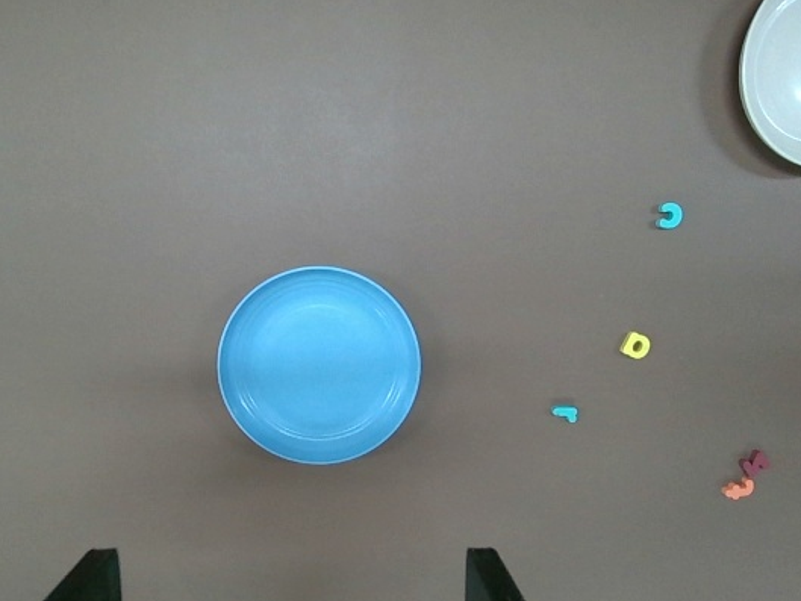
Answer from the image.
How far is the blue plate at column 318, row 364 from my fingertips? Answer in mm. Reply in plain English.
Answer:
The gap is 427 millimeters.
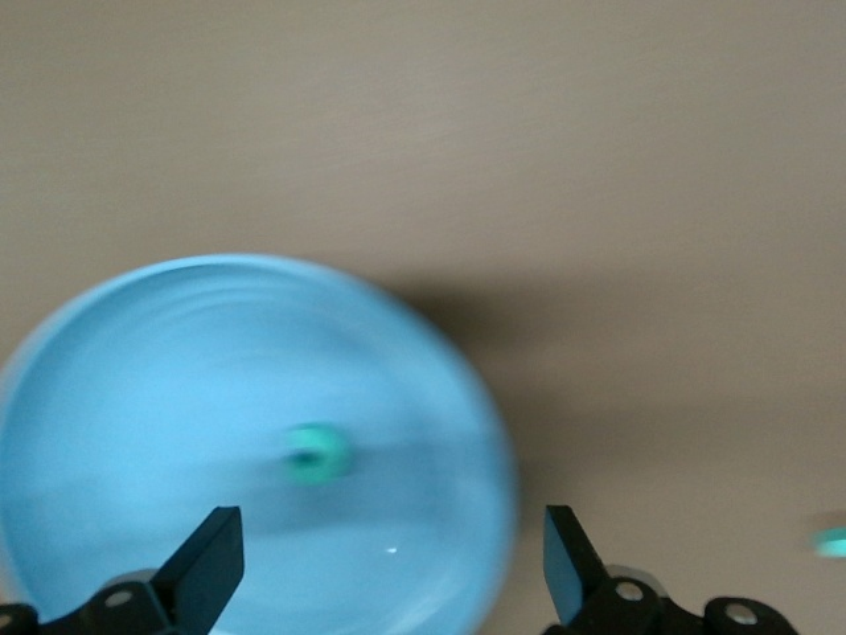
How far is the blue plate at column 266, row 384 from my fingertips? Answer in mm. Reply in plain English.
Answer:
The gap is 77 millimeters.
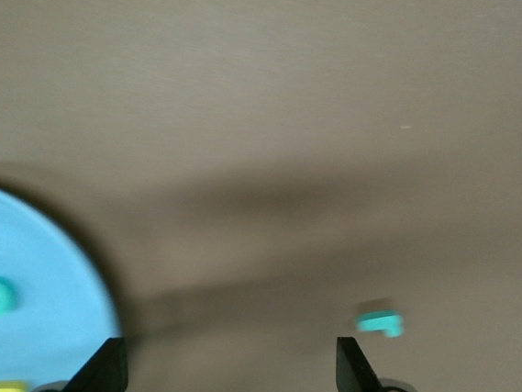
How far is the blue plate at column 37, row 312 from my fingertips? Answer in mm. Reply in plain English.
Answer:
The gap is 138 millimeters.
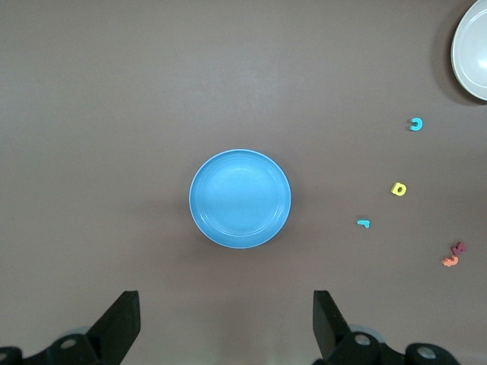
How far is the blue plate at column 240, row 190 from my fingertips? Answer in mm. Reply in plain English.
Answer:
The gap is 427 millimeters.
